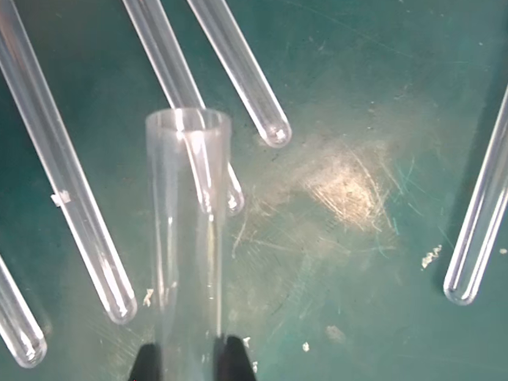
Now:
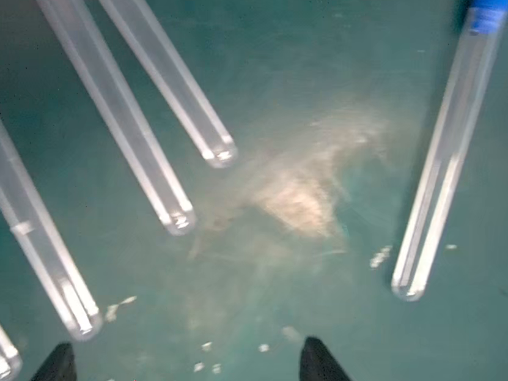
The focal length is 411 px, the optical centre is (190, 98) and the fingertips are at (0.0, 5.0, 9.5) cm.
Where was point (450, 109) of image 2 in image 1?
out of view
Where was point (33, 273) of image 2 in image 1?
[71, 247]
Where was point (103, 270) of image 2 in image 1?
[140, 249]
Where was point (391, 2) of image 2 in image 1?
out of view
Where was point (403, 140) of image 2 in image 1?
[459, 134]
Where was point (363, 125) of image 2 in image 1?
[420, 116]
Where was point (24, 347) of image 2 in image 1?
[50, 328]
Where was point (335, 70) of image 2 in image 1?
[394, 56]
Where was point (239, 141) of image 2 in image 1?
[294, 122]
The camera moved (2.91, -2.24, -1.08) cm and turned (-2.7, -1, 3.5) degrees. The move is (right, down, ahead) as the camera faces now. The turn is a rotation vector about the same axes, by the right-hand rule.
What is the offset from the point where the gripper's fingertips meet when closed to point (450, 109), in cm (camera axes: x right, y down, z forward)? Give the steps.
Match in image 1: out of view, so can't triangulate
Estimated depth ≈ 22.3 cm
Right of the camera = (x - centre x) · depth / focal length = (450 - 190) · 22.3 / 411 = 14.1 cm
Down from the camera = (y - centre y) · depth / focal length = (109 - 98) · 22.3 / 411 = 0.6 cm
Offset = (right, down, depth) - fingertips = (14.1, 0.6, 22.3) - (0.0, 5.0, 9.5) = (14.1, -4.4, 12.8) cm
Would closing now pinch that exact spot? no
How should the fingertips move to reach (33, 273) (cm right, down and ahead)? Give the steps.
Match in image 1: (71, 247)
Lens distortion: small
With the camera's turn undone = (71, 247) rotated by (2.7, 1, -3.5) degrees = (89, 231)
Disparity in x = 89 - 33 = 56 px
Pixels from centre = 89 - 190 = -101 px
Depth = (focal length · move right - pixels from centre · move ahead) / disparity = (411 · 2.91 - (-101) · (-1.08)) / 56 = (1196.01 - 109.08) / 56 = 1086.93 / 56 = 19.4 cm
Right of the camera ≈ -7.4 cm
Down from the camera ≈ 7.8 cm
Offset = (right, down, depth) - fingertips = (-7.4, 7.8, 19.4) - (0.0, 5.0, 9.5) = (-7.4, 2.8, 9.9) cm
Would closing now pinch that exact spot? no
